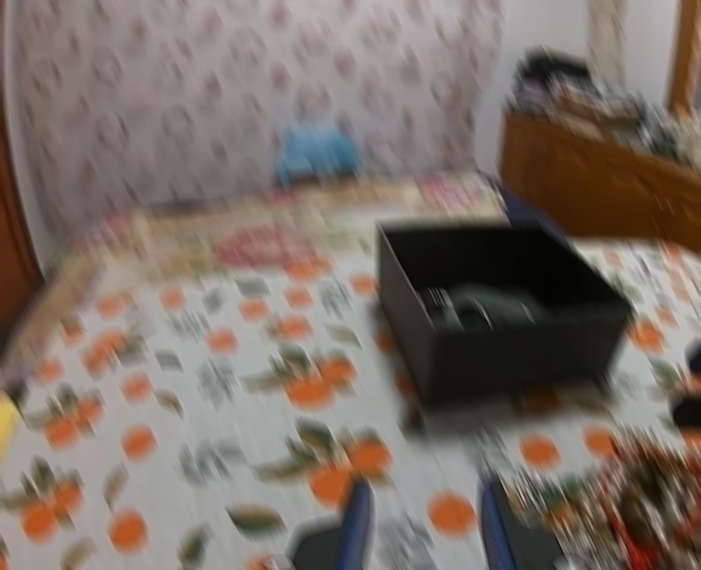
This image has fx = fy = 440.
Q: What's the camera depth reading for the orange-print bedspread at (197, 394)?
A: The camera is 25.2cm from the orange-print bedspread at (197, 394).
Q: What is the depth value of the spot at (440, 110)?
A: The spot at (440, 110) sits about 207.2cm away.
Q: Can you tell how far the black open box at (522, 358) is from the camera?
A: It's about 22.0cm away.
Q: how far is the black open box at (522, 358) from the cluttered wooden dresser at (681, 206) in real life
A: The distance is about 142.9cm.
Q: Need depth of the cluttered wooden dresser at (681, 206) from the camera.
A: 118.4cm, roughly.
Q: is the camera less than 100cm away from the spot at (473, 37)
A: No
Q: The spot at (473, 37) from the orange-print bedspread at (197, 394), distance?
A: It's about 221.6cm.
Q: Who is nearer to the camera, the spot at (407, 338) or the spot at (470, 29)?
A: That's the spot at (407, 338).
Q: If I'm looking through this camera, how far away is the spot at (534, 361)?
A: Somewhere near 22.4cm.
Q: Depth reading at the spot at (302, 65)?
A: 189.4cm or so.
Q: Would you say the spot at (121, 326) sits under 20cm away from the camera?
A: No
